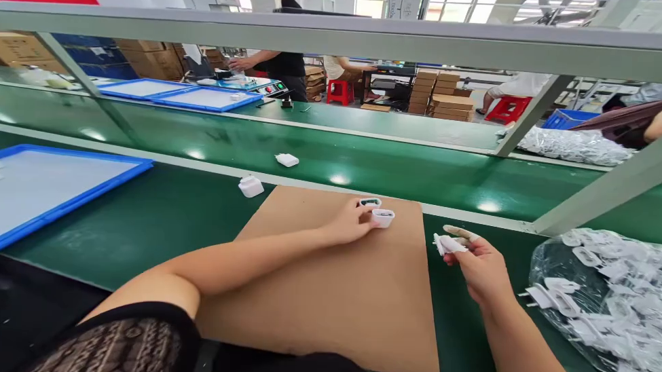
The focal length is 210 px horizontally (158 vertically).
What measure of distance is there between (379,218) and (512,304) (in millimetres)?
247

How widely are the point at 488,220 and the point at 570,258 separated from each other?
0.553 feet

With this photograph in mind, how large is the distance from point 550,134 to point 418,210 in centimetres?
79.1

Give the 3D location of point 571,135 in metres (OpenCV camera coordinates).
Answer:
(0.967, -0.265, 0.723)

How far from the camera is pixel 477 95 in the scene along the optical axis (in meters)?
2.82

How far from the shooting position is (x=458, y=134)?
0.90 m

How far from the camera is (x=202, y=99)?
3.859 ft

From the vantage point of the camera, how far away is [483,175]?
774 mm

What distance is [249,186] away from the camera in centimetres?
54.0

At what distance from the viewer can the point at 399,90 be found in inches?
110.49

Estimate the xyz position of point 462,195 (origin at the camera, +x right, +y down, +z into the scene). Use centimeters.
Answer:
(57.7, 5.4, 87.7)

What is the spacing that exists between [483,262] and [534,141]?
0.80 meters

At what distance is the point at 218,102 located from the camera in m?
1.14

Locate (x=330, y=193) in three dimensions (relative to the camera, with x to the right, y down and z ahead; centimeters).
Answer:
(0.2, 2.7, 57.3)

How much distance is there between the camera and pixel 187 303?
0.27m

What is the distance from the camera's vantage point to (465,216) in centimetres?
48.3
